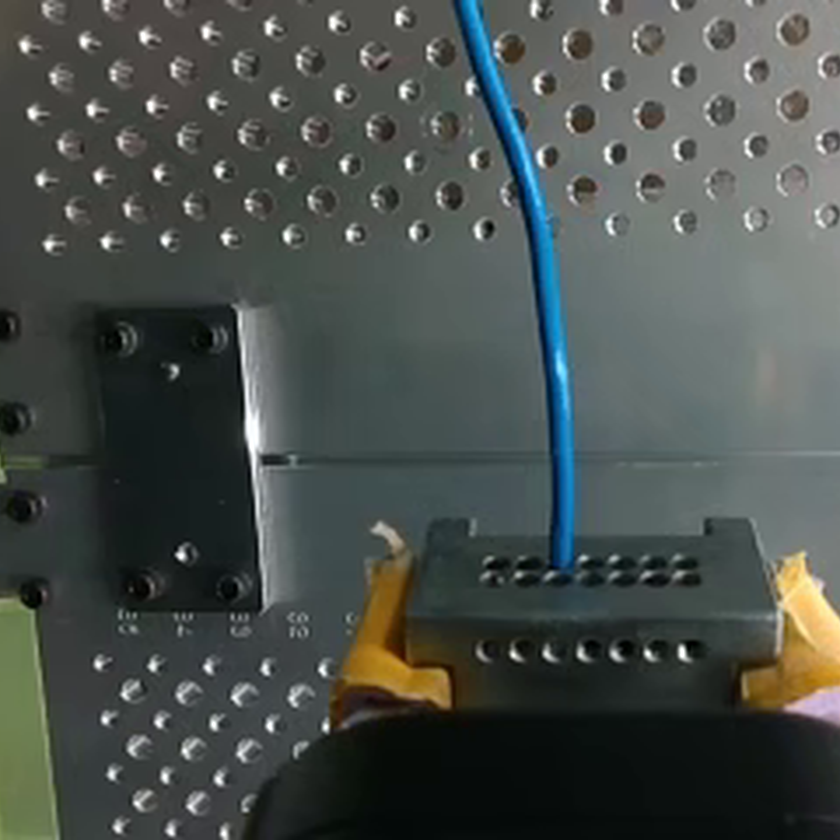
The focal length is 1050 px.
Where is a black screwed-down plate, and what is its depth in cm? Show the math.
Location: (173, 456)
Opposite edges: (165, 310), (180, 610)
Size in pixels = √((180 − 165)² + (610 − 310)²) = 300 px
Actual size ≈ 9.8 cm
Depth = focal length × actual size / size in pixels = 1050 × 9.8 / 300 = 34.3 cm
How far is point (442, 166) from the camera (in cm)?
31.3
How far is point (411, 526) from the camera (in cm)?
33.6
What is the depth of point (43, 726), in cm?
36.9
